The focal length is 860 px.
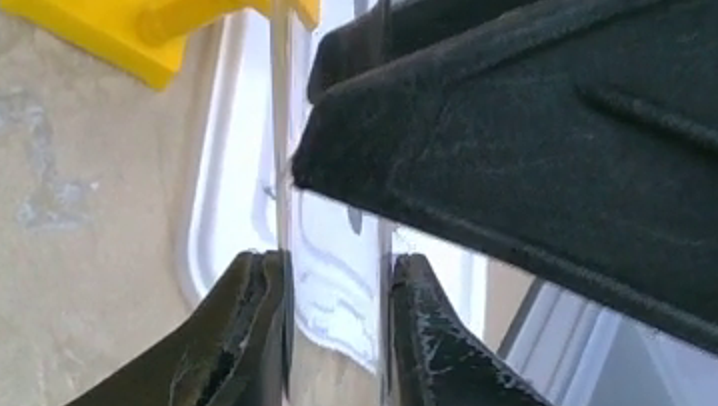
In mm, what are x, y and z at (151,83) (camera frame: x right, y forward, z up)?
(-89, 368, 52)

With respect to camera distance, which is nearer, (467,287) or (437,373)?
(437,373)

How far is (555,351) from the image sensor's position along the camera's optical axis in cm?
59.2

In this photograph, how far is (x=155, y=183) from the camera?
0.367 metres

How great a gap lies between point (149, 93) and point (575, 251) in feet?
0.962

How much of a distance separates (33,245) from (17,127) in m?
0.044

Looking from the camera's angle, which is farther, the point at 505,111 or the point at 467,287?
the point at 467,287

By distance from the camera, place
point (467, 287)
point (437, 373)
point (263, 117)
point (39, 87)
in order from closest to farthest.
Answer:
point (437, 373) < point (39, 87) < point (263, 117) < point (467, 287)

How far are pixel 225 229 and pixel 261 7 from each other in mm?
110

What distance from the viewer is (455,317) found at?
0.373 ft

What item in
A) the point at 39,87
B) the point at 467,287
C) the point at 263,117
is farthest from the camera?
the point at 467,287

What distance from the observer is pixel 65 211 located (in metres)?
0.334

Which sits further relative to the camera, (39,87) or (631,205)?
(39,87)

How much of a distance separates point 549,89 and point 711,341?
36mm

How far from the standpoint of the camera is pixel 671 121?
100 millimetres

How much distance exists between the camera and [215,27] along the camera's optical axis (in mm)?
400

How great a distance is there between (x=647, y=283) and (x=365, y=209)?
3.6 centimetres

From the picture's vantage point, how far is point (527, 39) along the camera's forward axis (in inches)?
3.92

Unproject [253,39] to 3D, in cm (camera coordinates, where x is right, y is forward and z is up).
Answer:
(-4.9, 39.9, 7.7)

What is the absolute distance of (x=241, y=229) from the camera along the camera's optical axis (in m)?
0.383

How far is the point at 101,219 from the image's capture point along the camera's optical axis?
0.345m

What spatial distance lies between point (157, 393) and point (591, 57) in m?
0.061

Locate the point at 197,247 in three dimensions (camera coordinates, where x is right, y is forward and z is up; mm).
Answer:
(-68, 366, -18)
